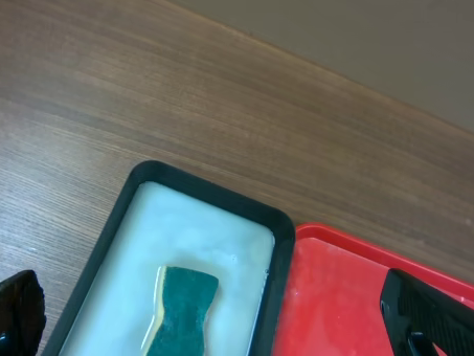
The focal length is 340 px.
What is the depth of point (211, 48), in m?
0.505
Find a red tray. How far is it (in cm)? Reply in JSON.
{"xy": [332, 324], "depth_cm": 36.9}
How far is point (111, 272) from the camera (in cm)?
33.9
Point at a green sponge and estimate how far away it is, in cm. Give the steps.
Position in the image: (185, 286)
Edge pixels: (156, 310), (204, 319)
Apparent span = sqrt((204 - 156)^2 + (319 - 310)^2) = 49 px
True span: about 4.7 cm
Depth = focal length * true span / apparent span = 340 * 4.7 / 49 = 32.6 cm
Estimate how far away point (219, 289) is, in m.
0.358
